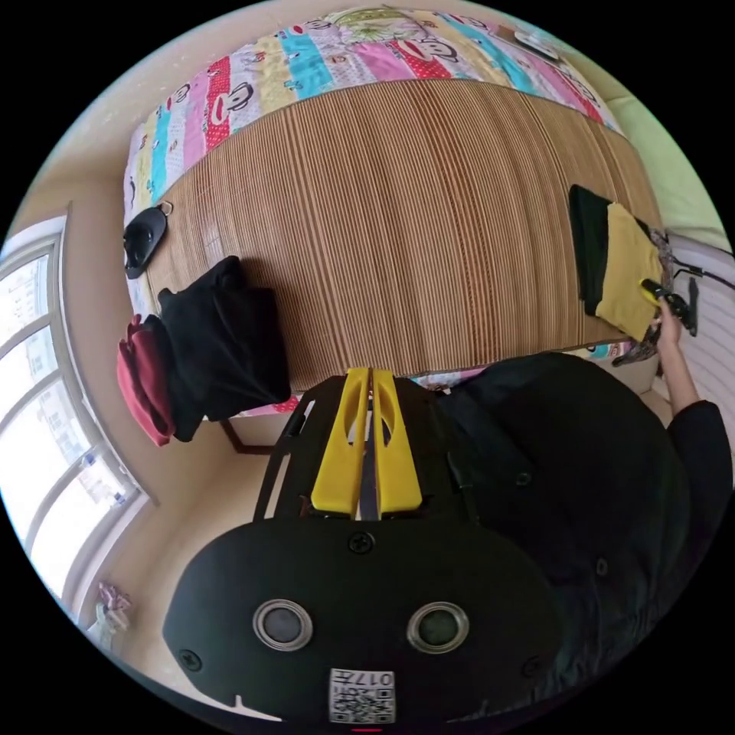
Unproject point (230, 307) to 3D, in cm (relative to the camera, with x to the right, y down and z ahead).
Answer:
(-38.8, -18.5, 49.8)

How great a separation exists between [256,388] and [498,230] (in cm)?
84.1

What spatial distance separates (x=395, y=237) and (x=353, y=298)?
0.209m

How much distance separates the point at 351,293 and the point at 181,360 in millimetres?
573

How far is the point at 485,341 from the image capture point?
1.928 ft

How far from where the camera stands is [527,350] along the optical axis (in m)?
0.576

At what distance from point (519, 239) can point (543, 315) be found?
9.52 inches

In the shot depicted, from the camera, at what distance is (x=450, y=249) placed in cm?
50.2

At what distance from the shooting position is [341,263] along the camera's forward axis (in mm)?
556

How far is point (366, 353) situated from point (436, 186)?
0.531 meters

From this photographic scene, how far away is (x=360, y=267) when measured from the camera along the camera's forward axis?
55.4 cm

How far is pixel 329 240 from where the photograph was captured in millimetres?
533

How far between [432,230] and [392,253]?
0.425 feet

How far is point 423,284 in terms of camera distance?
0.553 meters

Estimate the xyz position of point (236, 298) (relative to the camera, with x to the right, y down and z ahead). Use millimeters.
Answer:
(-371, -209, 502)

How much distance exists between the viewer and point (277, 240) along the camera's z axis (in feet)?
1.775

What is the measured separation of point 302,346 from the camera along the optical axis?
672mm

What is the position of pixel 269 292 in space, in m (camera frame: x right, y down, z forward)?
(-0.310, -0.248, 0.580)
